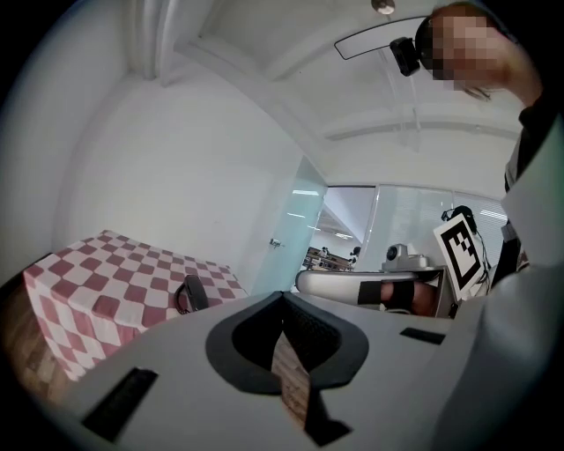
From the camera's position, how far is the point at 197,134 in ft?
3.348

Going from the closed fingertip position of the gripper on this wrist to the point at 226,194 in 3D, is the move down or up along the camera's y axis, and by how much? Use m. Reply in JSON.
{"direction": "up", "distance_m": 0.397}

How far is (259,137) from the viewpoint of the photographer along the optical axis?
145.3cm

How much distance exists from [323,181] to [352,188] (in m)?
0.515

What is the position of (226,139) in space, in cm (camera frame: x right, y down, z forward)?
(-59.7, -92.6, 121.2)

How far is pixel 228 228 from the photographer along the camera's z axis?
142.6 cm

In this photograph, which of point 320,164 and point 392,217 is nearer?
point 392,217

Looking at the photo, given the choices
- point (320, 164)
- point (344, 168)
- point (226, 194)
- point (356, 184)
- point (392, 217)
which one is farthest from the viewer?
point (320, 164)

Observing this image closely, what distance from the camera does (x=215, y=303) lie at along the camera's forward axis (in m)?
0.429

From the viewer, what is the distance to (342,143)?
2.411m

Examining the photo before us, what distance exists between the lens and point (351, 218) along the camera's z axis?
255.0 centimetres

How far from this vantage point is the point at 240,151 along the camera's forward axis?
1339 mm

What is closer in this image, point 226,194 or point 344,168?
point 226,194

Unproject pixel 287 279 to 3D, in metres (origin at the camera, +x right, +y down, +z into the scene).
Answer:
(0.091, 0.873, 2.081)

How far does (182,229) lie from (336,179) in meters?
2.475

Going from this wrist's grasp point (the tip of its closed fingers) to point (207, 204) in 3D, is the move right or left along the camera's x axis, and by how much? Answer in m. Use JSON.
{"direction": "left", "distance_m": 0.762}

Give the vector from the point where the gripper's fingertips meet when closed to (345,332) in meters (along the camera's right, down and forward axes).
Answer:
(0.020, -0.006, -0.063)

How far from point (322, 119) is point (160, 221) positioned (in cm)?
312.1

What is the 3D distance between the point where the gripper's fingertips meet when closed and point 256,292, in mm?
1818

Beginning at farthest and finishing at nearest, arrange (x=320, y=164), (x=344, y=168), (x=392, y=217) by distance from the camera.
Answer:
1. (x=320, y=164)
2. (x=344, y=168)
3. (x=392, y=217)

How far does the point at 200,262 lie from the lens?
0.729 meters

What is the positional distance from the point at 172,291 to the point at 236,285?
13.11 inches

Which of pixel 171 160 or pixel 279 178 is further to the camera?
pixel 279 178

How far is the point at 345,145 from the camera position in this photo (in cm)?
233.9

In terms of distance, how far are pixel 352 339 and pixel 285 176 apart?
1.899m

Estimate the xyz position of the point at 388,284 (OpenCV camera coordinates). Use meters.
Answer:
(0.084, 0.046, 0.084)

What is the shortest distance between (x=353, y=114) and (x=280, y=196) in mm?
2157
